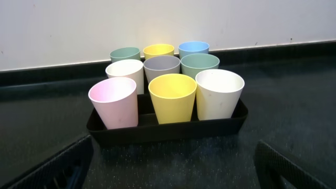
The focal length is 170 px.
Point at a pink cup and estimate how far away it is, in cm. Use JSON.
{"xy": [114, 102], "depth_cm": 26.3}
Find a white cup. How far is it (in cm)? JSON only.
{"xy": [219, 93], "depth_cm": 27.3}
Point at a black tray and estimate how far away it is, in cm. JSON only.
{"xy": [158, 133], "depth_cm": 29.4}
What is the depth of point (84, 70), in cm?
55.1
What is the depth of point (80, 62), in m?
0.561
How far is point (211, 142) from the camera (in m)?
0.303
